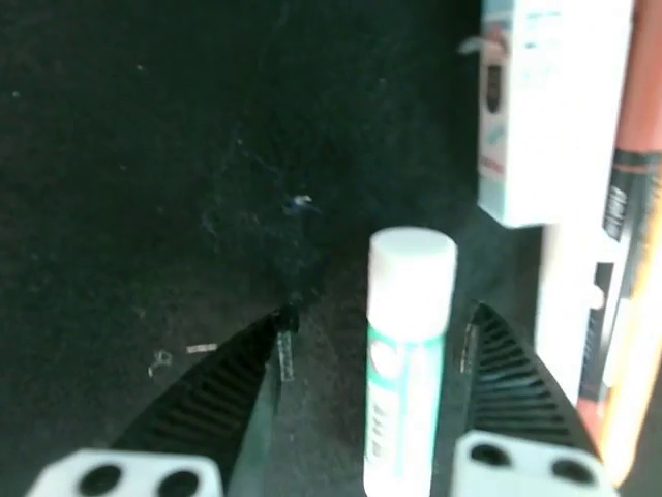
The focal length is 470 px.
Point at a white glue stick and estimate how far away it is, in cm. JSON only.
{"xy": [409, 300], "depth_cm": 12.2}
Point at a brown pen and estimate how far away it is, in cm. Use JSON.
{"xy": [633, 198], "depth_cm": 12.1}
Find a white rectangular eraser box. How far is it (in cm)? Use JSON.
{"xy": [548, 103], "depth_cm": 11.0}
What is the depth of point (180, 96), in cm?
12.3
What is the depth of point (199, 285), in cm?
14.4
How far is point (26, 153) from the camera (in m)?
0.123
